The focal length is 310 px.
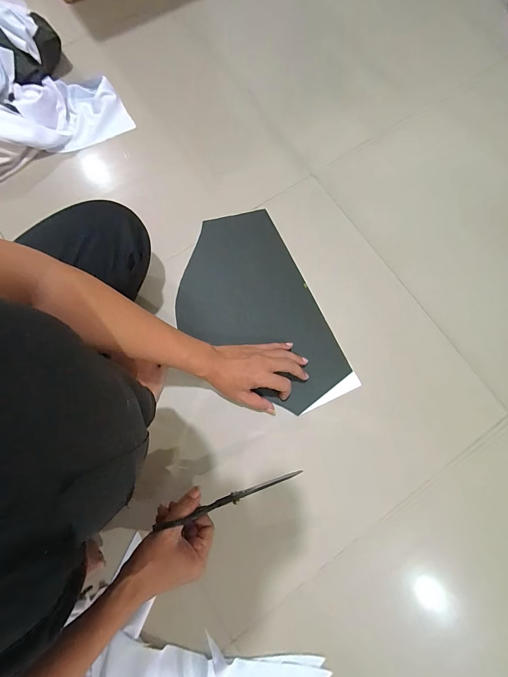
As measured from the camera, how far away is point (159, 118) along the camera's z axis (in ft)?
2.74

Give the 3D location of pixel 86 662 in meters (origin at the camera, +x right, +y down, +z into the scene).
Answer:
(-0.177, 0.341, 0.322)

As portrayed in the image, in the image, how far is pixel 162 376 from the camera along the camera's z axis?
0.54 meters

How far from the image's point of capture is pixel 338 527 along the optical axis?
49.9cm

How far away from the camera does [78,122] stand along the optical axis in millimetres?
661

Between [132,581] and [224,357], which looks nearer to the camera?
[132,581]

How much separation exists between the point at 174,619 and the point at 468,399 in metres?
0.62

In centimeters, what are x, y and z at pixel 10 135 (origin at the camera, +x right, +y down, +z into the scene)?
(-46.9, -39.2, 59.1)

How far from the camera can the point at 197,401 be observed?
551mm

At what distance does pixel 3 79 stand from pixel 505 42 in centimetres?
114.7

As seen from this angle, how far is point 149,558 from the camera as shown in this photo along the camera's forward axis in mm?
378

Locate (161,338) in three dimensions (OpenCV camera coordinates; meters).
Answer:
(-0.121, 0.000, 0.401)

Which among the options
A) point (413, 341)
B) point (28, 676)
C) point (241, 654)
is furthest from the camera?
point (413, 341)

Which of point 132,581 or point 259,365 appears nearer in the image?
point 132,581

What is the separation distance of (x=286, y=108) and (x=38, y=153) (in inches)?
23.58

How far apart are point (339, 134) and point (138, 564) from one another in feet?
3.24

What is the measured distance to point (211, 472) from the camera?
523mm

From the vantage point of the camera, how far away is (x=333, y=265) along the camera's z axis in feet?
2.21

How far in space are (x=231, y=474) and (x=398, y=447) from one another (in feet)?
1.01

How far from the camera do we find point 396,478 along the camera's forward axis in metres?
0.53

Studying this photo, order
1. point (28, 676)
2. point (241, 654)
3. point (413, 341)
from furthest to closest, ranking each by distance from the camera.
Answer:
point (413, 341)
point (241, 654)
point (28, 676)

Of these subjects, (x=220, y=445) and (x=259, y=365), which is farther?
(x=220, y=445)

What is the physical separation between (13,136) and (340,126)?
741 millimetres
